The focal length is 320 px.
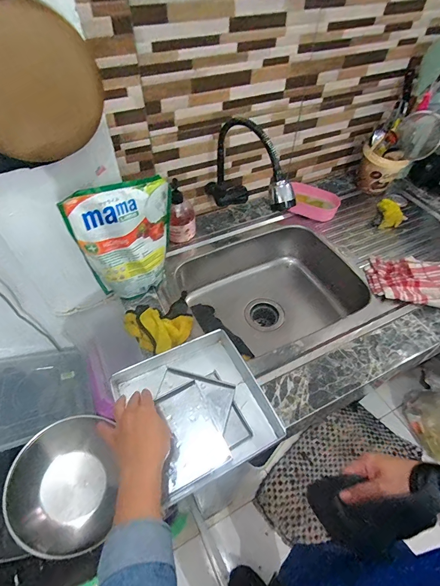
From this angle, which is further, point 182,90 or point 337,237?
point 337,237

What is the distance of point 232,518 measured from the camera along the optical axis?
1107mm

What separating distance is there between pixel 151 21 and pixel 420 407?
1.52 meters

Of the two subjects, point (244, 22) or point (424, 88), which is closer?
point (244, 22)

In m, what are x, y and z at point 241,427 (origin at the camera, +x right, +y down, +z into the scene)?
(0.036, 0.229, 0.545)

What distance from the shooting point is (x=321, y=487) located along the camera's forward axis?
1.19 meters

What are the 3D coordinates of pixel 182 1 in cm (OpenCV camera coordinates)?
(-6.4, -50.1, 54.7)

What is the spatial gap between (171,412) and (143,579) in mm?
254

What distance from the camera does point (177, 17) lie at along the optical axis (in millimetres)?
561

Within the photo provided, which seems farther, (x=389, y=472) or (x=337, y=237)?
(x=337, y=237)

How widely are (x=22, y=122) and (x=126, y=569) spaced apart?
563mm

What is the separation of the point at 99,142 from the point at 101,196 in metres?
0.09

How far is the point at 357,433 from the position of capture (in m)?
1.31

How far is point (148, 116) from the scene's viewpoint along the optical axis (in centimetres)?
65.8

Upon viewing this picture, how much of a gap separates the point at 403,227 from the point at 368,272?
239 millimetres

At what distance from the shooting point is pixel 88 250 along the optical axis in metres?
0.62

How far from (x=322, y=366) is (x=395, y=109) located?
767mm

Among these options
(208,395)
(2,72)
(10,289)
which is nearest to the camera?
(2,72)

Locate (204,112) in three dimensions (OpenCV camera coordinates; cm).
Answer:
(-3.5, -39.9, 70.5)

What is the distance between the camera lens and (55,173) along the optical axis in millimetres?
559

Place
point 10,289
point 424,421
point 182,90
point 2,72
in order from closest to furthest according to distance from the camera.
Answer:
1. point 2,72
2. point 182,90
3. point 10,289
4. point 424,421

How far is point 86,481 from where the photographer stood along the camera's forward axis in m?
0.62

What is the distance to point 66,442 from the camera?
27.83 inches
